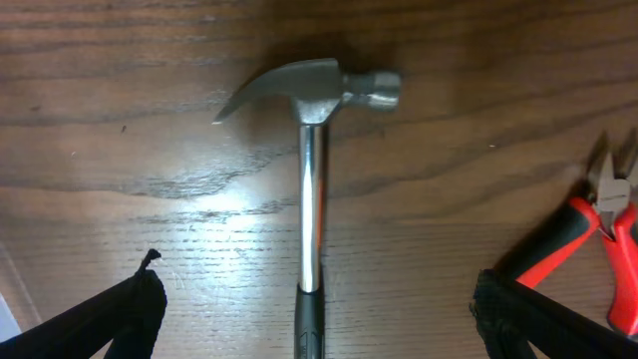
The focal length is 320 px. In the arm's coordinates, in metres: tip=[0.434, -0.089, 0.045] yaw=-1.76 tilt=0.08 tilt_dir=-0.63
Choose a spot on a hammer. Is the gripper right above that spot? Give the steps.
Hammer: at (311, 179)
Where the gripper would land: (312, 216)
Gap right in the image ≈ -0.001 m
Gap up in the image ≈ 0.017 m
Image right, in the arm's axes = (cos(yaw), sin(yaw)) = (cos(-1.76), sin(-1.76)) = (-0.188, -0.982)
Image up, in the arm's axes = (-sin(yaw), cos(yaw)) = (0.982, -0.188)
Move = gap right × image right + gap up × image up = -0.001 × (-0.188, -0.982) + 0.017 × (0.982, -0.188) = (0.017, -0.002) m
New position = tip + move = (0.434, -0.089) + (0.017, -0.002) = (0.451, -0.091) m
Distance to move = √(0.017² + (-0.002)²) = 0.017 m
Lined up (within 0.02 m)? 0.017 < 0.02, so yes
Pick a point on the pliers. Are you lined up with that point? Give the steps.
Pliers: at (588, 229)
Where the gripper would land: (312, 216)
Gap right in the image ≈ 0.116 m
Gap up in the image ≈ -0.002 m
Image right, in the arm's axes = (cos(yaw), sin(yaw)) = (cos(-1.76), sin(-1.76)) = (-0.188, -0.982)
Image up, in the arm's axes = (-sin(yaw), cos(yaw)) = (0.982, -0.188)
Move = gap right × image right + gap up × image up = 0.116 × (-0.188, -0.982) + (-0.002) × (0.982, -0.188) = (-0.024, -0.114) m
New position = tip + move = (0.434, -0.089) + (-0.024, -0.114) = (0.410, -0.203) m
Distance to move = √((-0.024)² + (-0.114)²) = 0.116 m
Lined up (within 0.02 m)? 0.116 ≥ 0.02, so no
